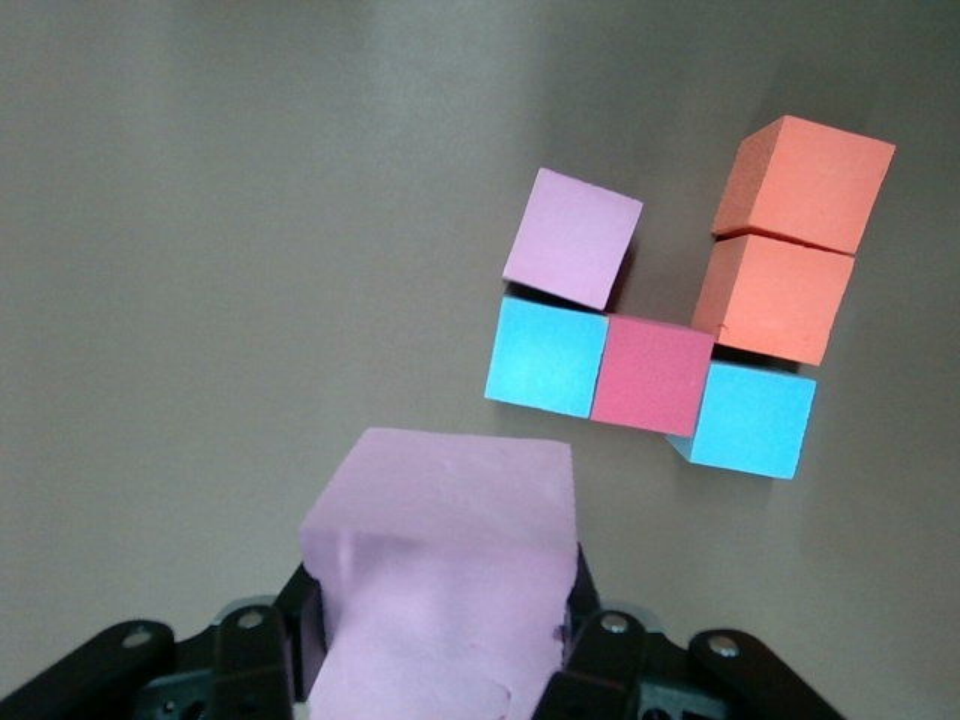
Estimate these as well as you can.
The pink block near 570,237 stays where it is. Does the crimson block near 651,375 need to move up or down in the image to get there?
up
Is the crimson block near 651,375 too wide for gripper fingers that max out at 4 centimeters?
yes
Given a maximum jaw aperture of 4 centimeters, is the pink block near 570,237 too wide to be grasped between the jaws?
yes
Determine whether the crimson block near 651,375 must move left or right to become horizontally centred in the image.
left
